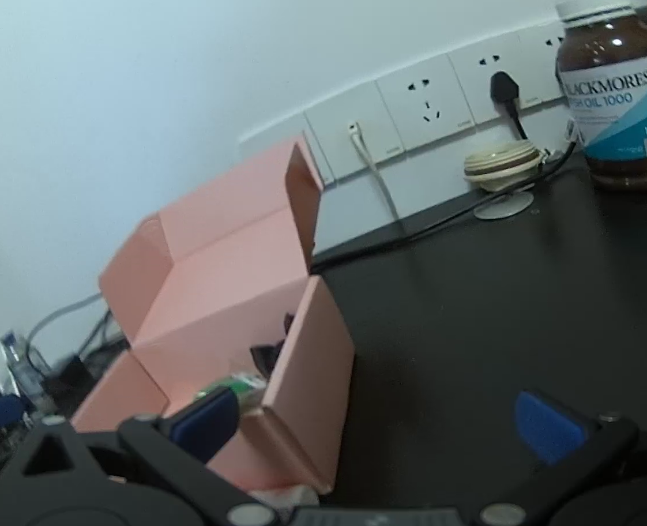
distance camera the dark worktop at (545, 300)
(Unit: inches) The dark worktop at (545, 300) appears at a camera distance of 8.8 inches.
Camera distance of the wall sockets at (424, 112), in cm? The camera sees the wall sockets at (424, 112) at a depth of 44.0 centimeters.
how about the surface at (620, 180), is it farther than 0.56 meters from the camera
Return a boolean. false
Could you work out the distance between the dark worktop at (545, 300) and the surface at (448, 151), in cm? A string stretched from the dark worktop at (545, 300) to the surface at (448, 151) would measure 27.1 centimeters.
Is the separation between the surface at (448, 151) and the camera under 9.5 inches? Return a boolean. false
